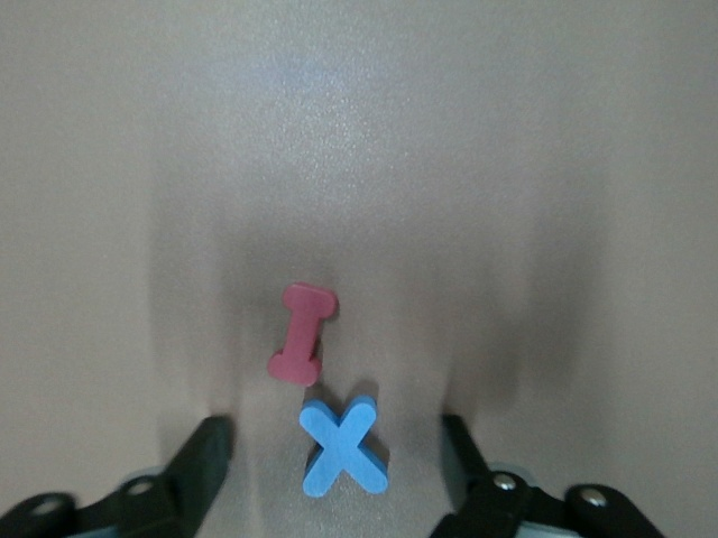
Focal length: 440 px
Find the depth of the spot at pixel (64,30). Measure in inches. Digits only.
5.5
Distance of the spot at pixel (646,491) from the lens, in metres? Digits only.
0.148
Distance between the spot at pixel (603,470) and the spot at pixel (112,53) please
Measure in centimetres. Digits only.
21.5
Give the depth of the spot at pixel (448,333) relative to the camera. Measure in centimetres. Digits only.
14.5
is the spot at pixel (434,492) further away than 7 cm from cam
yes
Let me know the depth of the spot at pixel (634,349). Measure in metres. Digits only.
0.143
